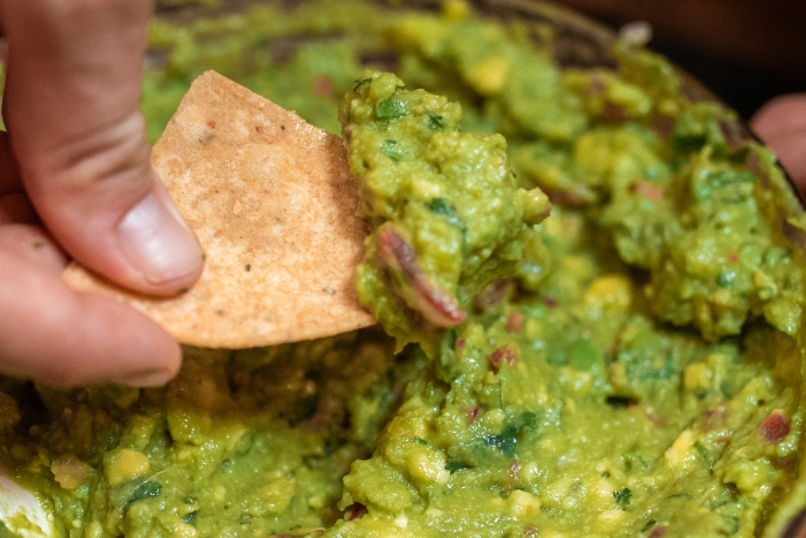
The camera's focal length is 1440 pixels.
The depth at the tortilla chip at <255, 222> is twenty-five centimetres.
The distance between the camera and the surface at <74, 24> comes out to seventeen centimetres.
The depth of the surface at <450, 42> is thirty-two centimetres.
From the viewpoint of this photo, the surface at <661, 131> is thirty centimetres away.
The surface at <234, 12> is at a depth of thirty-four centimetres.
The vector from the surface at <450, 42> to the tortilla chip at <255, 222> has a length of ten centimetres.
The direct distance between the surface at <234, 12> and the surface at <661, 131> works out to ten centimetres.
